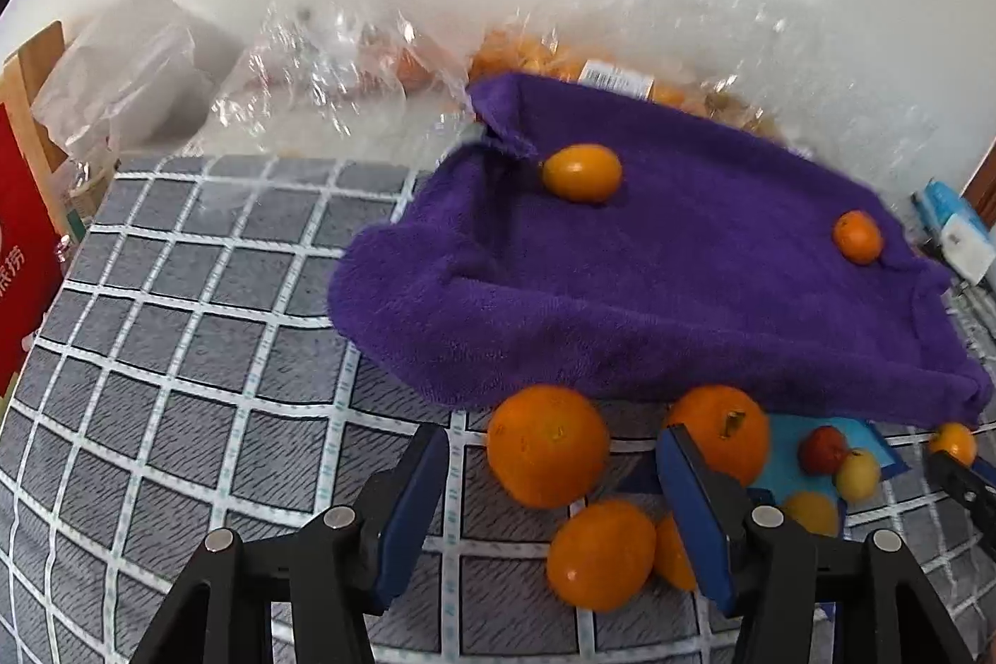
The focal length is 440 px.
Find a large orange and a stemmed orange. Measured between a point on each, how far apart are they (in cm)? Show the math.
Large orange: pixel (547, 445), depth ≈ 12.4 cm
Stemmed orange: pixel (722, 434), depth ≈ 13.1 cm
Offset across the image ≈ 5.7 cm
Depth offset = 13.1 - 12.4 = 0.7 cm
Distance = sqrt(offset across the image^2 + depth offset^2) = sqrt(5.7^2 + 0.7^2) = 5.7 cm
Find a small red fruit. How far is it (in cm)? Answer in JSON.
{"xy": [823, 449], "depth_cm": 15.5}
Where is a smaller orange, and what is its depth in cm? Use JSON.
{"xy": [601, 544], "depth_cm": 11.0}
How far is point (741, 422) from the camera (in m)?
0.133
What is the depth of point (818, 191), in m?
0.297
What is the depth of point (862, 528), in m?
0.148
